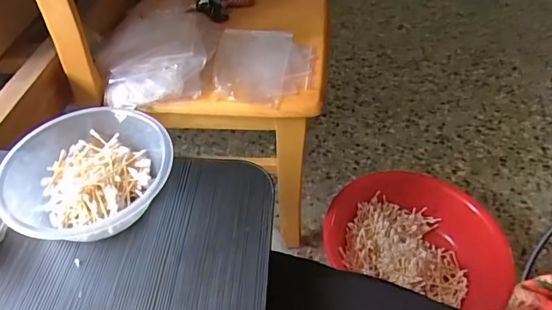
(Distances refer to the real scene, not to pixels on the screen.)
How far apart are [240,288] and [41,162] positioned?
0.848 feet

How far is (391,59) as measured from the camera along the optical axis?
1454 millimetres

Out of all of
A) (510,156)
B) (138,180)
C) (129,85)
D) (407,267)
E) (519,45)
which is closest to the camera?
(138,180)

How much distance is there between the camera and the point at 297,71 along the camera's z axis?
2.419ft

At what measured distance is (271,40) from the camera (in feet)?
2.55

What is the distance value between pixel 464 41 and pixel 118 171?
1370 millimetres

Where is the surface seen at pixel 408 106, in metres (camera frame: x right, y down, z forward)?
(0.386, -0.144, 1.306)

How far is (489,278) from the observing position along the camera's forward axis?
3.089ft

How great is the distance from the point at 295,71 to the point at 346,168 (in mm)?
468

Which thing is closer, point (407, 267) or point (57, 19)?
point (57, 19)

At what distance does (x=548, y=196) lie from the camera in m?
1.08

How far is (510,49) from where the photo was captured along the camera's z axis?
149.2 cm

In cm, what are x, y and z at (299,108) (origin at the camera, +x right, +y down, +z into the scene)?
(3.6, -7.3, 68.5)

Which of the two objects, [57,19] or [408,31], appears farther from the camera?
[408,31]

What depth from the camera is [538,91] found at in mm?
1352

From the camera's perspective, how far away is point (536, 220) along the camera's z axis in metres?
1.04

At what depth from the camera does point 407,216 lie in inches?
39.46

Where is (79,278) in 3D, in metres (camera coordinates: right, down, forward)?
(-0.186, 0.116, 0.418)

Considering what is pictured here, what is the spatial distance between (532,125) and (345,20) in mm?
716

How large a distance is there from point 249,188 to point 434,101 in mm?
990

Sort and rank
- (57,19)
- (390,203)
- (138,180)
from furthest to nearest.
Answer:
(390,203) → (57,19) → (138,180)

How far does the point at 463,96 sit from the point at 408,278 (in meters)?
0.68

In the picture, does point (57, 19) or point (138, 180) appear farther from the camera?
point (57, 19)
